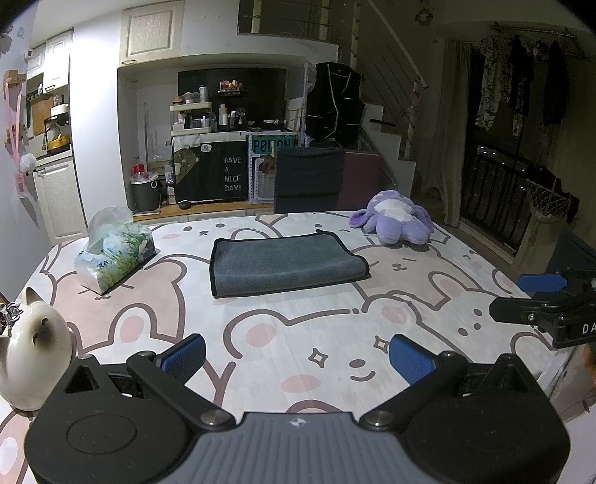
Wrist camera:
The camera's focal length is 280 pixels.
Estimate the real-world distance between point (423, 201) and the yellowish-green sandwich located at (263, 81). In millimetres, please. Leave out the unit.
Yellowish-green sandwich not found
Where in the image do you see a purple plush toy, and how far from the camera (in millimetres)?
(395, 220), 658 millimeters
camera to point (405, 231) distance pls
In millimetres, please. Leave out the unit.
647
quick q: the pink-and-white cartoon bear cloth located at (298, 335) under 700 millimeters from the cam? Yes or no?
Yes
